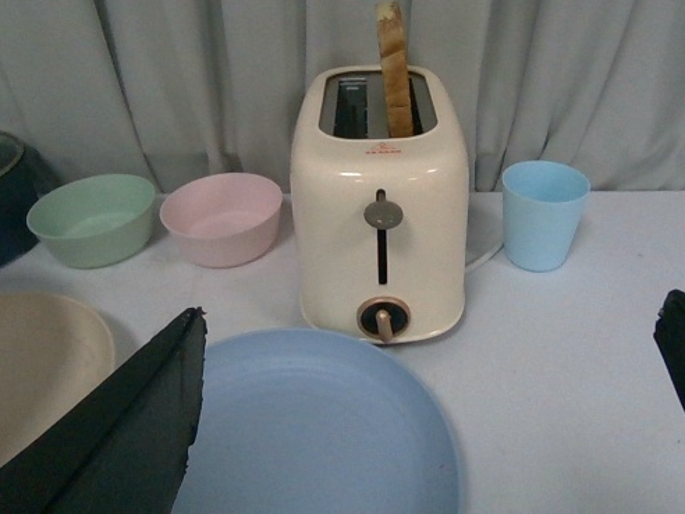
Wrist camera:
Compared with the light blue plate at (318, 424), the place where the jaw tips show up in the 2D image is higher.
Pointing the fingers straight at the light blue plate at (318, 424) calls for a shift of 1.6 in to the left and 10.2 in down.
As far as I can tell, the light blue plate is 14.8 in from the camera.
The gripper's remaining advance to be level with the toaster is 9.1 in.
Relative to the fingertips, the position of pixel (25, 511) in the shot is lower.
